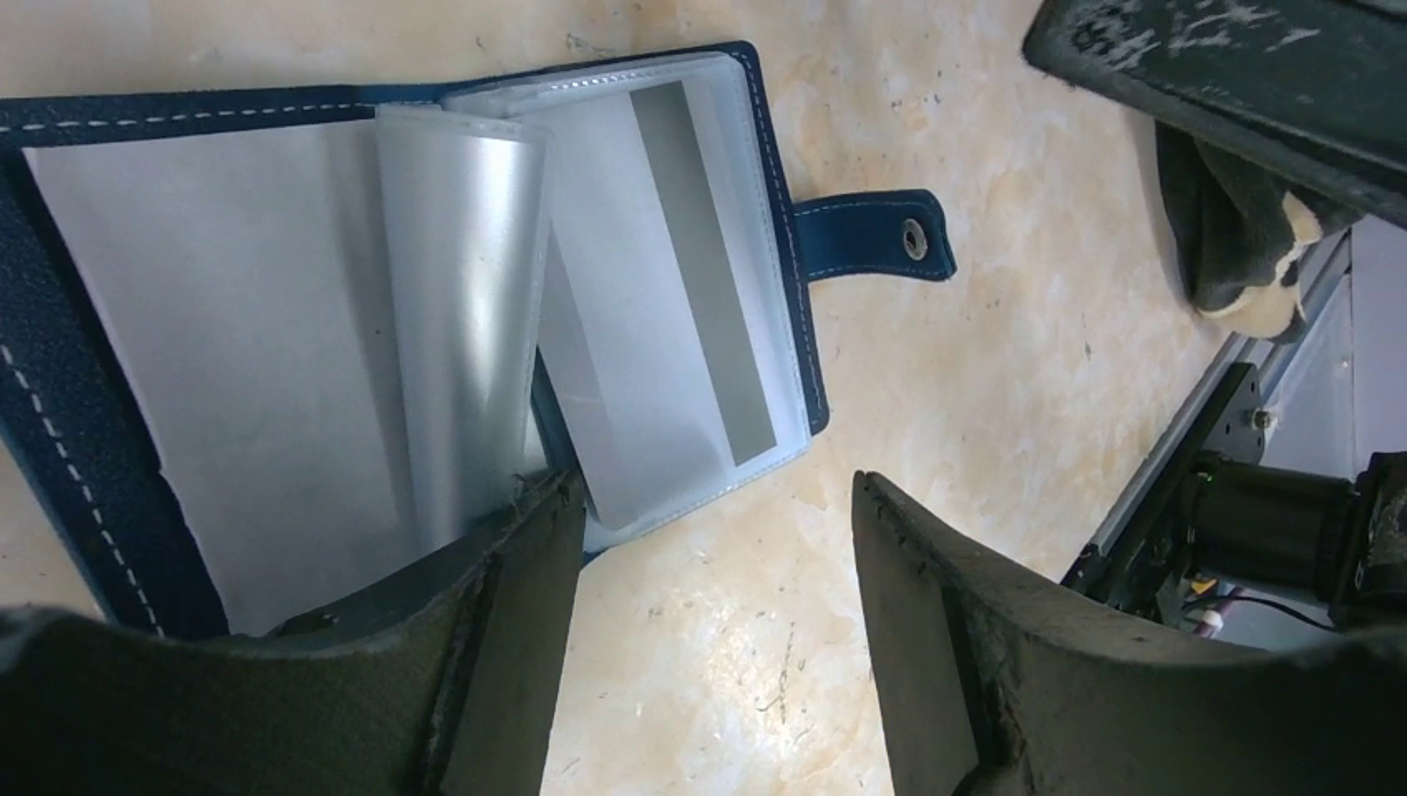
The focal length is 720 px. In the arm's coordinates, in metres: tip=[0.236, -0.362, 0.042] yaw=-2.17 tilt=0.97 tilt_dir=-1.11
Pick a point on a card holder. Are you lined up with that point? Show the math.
Card holder: pixel (231, 498)
Where the gripper would land, going straight down: (673, 478)
Offset right in the picture ≈ -0.083 m
Offset up in the picture ≈ 0.005 m (measured in the arm's xy plane; from this camera angle, the point appears below the landing spot)
Picture right, in the arm's axes = (cos(yaw), sin(yaw)) = (cos(-2.17), sin(-2.17)) = (-0.564, -0.826)
Picture up, in the arm's axes = (-sin(yaw), cos(yaw)) = (0.826, -0.564)
Move = offset right · picture right + offset up · picture up = -0.083 · (-0.564, -0.826) + 0.005 · (0.826, -0.564) = (0.051, 0.066) m
Target = tip + move = (0.236, -0.362) + (0.051, 0.066) = (0.287, -0.296) m
Length of the move = √(0.051² + 0.066²) = 0.083 m
Lined up (within 0.02 m)? 0.083 ≥ 0.02, so no
